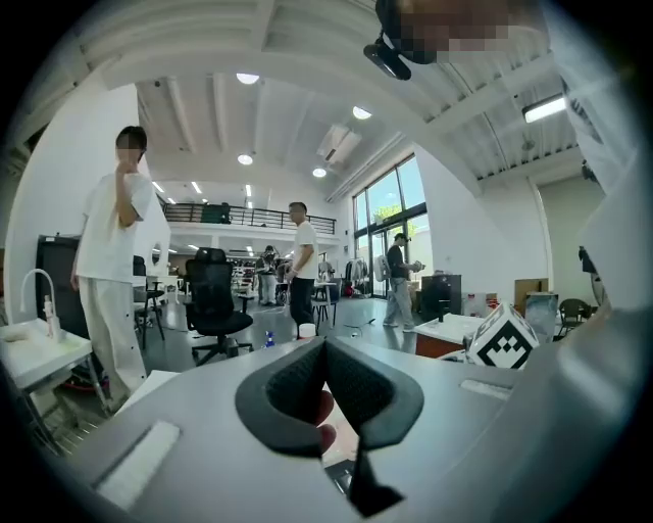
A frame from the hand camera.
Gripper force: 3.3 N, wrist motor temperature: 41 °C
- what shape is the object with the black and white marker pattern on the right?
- Roughly a cube
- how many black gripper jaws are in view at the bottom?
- Two
- I'd like the distance from the camera to the office chair seen at column 213, row 302. Roughly is fine.
- 1.4 m
- what is distance between the office chair seen at column 213, row 302 and the spot at column 269, row 230
Roughly is fine.
- 5.0 m
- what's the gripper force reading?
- The gripper force reads 3.3 N.
- Can you tell how far the spot at column 269, row 230 is from the camera? Roughly is fine.
- 5.9 m
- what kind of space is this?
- A large indoor workspace with high ceilings
